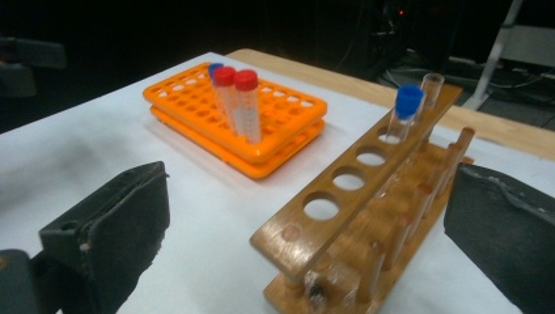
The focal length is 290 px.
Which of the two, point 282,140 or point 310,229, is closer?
point 310,229

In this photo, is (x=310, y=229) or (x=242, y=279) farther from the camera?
(x=242, y=279)

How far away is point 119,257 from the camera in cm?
6.5

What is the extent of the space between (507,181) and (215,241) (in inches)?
9.05

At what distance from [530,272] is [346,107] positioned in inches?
14.30

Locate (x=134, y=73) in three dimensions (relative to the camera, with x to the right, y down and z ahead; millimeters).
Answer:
(-545, -316, 1081)

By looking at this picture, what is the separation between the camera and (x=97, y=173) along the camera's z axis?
1.134 feet

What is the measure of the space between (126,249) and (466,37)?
2.286 m

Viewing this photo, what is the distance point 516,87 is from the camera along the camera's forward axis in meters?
1.554

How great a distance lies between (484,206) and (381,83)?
185.6 cm

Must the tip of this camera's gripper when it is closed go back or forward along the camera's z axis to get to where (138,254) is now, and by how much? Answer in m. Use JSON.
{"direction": "back", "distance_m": 0.040}

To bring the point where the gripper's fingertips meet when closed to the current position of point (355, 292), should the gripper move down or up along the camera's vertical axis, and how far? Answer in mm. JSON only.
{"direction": "down", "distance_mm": 89}

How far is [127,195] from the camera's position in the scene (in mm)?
68

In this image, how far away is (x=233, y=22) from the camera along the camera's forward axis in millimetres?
1520

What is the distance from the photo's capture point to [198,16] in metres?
1.303

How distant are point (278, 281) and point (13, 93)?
25.5 cm

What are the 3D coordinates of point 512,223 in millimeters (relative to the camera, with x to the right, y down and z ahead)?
(57, 16, 68)

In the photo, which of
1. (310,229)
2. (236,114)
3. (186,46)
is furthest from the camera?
(186,46)

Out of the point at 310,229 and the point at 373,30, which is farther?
the point at 373,30

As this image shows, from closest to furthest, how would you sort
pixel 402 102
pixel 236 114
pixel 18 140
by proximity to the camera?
pixel 402 102, pixel 236 114, pixel 18 140

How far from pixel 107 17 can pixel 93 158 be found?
810 millimetres

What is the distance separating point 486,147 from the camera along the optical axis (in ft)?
1.064

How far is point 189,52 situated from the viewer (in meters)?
1.308

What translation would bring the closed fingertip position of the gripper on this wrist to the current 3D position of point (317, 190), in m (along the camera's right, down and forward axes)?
(0.017, 0.015, 0.069)

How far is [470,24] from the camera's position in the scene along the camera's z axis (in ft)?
5.766

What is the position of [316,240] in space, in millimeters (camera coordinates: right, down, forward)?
(21, 45, 154)

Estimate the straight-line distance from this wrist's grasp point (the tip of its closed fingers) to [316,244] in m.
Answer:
0.058
